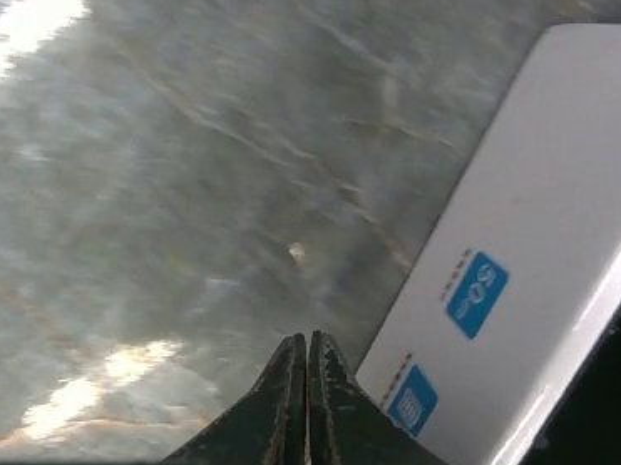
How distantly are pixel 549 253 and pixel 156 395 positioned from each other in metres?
0.100

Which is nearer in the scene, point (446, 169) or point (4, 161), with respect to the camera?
point (4, 161)

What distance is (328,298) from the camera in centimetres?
16.5

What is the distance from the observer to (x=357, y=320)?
0.168 meters

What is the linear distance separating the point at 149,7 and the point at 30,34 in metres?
0.024

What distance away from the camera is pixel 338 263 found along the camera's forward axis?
0.532ft

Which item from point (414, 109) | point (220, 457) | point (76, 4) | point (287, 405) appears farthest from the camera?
point (414, 109)

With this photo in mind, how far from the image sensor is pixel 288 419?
0.095 meters

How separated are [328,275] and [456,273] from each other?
3.3cm

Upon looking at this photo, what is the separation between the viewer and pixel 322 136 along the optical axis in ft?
0.498

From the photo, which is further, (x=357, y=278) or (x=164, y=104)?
(x=357, y=278)

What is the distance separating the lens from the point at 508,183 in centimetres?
14.3

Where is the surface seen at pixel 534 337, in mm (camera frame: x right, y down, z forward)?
(40, 19, 117)

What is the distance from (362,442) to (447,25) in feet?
0.333

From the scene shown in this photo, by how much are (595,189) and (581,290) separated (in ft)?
0.064

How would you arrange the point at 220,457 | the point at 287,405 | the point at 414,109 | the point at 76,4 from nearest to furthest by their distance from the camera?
1. the point at 220,457
2. the point at 287,405
3. the point at 76,4
4. the point at 414,109

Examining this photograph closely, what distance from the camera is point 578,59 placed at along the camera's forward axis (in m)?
0.137

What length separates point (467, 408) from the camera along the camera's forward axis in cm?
12.5

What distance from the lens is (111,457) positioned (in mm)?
166

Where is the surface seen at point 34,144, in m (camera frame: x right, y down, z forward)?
(-0.058, -0.018, 0.140)

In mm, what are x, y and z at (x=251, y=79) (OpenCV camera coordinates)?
(-13, -33, 145)

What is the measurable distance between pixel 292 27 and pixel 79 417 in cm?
10.6

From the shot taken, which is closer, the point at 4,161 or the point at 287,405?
the point at 287,405
